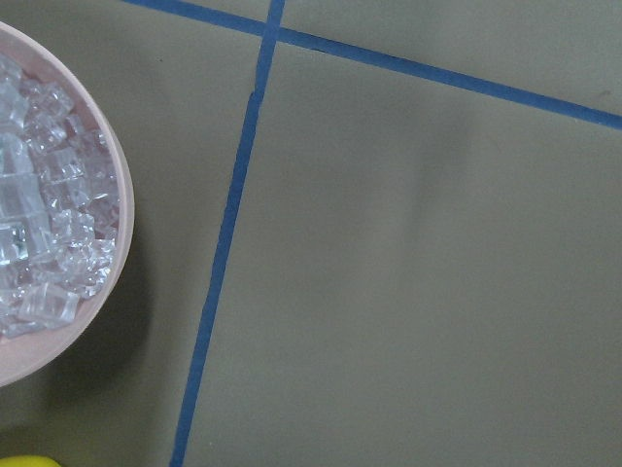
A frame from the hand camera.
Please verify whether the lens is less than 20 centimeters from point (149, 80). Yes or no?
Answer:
no
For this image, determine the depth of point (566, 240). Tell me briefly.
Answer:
The range from the camera to point (566, 240) is 35.1 centimeters.
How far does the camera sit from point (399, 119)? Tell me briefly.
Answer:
From the viewpoint of this photo, point (399, 119) is 33.5 centimeters away.
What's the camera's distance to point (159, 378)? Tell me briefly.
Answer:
Point (159, 378) lies at roughly 33.9 centimeters from the camera.
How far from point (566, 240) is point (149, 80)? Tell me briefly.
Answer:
The distance from point (149, 80) to point (566, 240) is 33.7 centimeters.
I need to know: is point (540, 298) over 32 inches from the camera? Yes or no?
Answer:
no
